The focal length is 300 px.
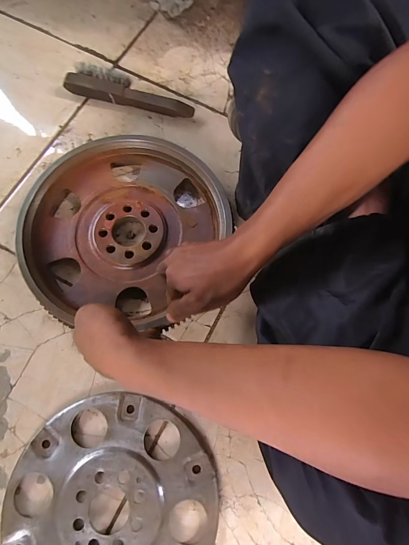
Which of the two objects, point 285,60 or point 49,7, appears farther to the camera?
point 49,7

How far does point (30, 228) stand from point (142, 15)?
1.680 ft

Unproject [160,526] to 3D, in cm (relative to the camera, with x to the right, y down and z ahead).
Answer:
(-5.5, 31.8, 37.5)

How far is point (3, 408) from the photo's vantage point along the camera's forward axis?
0.410m

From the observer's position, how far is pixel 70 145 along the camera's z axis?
0.528m

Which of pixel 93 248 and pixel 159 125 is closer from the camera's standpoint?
pixel 93 248

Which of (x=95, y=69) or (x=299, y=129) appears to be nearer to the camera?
(x=299, y=129)

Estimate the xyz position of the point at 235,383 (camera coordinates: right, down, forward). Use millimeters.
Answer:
(22, 79, 214)

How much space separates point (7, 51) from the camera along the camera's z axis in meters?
0.574

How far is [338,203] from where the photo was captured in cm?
30.0

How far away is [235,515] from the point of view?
0.386 m

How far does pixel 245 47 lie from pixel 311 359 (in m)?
0.387

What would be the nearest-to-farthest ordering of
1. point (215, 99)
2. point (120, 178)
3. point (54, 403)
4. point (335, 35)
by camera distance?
point (335, 35) < point (54, 403) < point (120, 178) < point (215, 99)

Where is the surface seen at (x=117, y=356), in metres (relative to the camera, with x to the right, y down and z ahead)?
(-0.071, 0.069, 0.244)

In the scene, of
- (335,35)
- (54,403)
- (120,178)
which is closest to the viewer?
(335,35)

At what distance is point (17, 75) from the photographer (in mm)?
557

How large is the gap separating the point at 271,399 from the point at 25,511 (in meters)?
0.377

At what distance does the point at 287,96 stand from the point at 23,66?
0.515 m

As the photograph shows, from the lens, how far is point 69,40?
590 millimetres

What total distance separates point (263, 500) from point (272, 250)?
33.3 centimetres

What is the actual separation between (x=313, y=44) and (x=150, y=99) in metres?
0.299

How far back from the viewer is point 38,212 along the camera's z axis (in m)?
0.458

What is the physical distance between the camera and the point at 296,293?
329 mm
